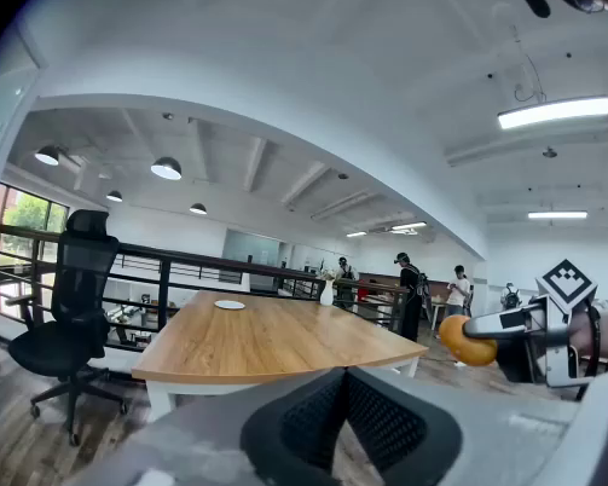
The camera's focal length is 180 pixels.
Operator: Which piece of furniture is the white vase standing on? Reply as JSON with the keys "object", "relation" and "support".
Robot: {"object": "white vase", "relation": "on", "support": "wooden table"}
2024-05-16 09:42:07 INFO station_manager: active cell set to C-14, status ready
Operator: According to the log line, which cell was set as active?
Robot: C-14
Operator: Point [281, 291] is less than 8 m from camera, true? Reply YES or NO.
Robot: YES
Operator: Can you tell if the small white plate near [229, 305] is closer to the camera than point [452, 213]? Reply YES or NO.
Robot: YES
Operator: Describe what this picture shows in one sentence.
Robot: A wide-angle view of a bright indoor space with a wooden table, a black office chair by a railing, several people in the background, and a gripper device holding a round orange object on the right.
